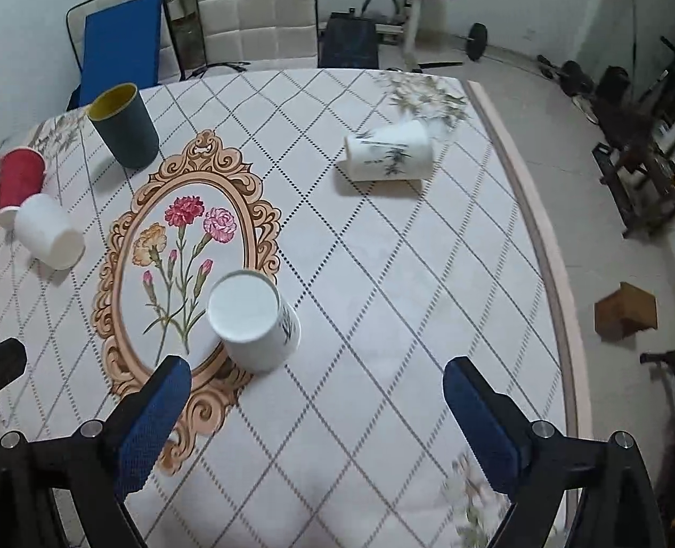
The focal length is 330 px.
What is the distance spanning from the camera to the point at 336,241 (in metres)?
0.332

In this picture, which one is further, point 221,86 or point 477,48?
point 477,48

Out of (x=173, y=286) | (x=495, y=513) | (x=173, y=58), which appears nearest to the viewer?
(x=495, y=513)

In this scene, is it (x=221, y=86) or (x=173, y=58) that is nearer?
(x=221, y=86)

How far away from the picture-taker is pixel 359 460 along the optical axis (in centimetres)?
24.3

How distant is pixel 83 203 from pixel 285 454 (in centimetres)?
41.2

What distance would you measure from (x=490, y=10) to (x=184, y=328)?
2.578m

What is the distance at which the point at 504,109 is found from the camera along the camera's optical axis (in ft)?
5.341

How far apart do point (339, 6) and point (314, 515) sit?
7.513ft

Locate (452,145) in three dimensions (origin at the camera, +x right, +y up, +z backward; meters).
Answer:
(0.158, 0.173, -0.403)

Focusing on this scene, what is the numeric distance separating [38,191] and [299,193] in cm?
43.3

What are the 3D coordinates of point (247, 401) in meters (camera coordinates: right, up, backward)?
(-0.076, -0.111, -0.261)

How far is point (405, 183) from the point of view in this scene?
36.8 cm

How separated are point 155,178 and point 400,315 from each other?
0.342 meters

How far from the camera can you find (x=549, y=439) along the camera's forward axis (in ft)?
0.224

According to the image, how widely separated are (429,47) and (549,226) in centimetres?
220.8

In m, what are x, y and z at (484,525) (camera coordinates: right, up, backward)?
(0.138, -0.228, -0.211)

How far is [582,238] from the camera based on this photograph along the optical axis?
1.234 meters

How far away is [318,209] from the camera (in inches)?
13.72

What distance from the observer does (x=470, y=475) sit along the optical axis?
0.235m

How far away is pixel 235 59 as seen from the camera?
0.893m

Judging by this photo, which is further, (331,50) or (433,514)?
(331,50)

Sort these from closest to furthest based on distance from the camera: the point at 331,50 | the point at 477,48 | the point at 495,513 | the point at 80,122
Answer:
the point at 495,513 < the point at 80,122 < the point at 331,50 < the point at 477,48
